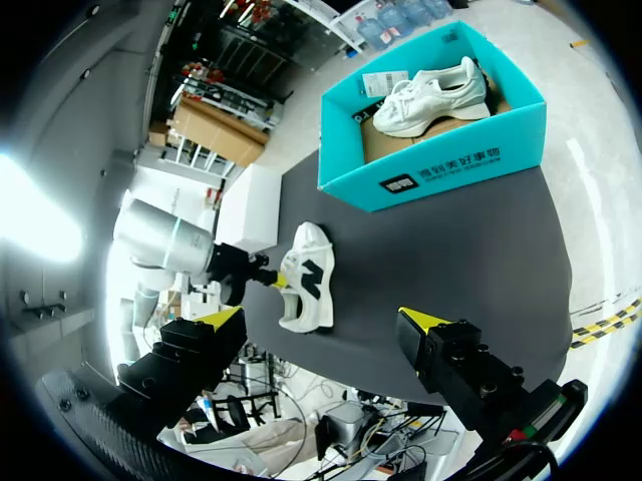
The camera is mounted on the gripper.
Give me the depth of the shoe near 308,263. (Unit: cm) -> Approx. 50.5 centimeters
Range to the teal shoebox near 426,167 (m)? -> Approx. 0.284 meters
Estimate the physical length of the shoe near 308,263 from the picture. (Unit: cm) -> Approx. 27.5 centimeters
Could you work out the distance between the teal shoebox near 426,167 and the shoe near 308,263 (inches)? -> Approx. 13.3 inches
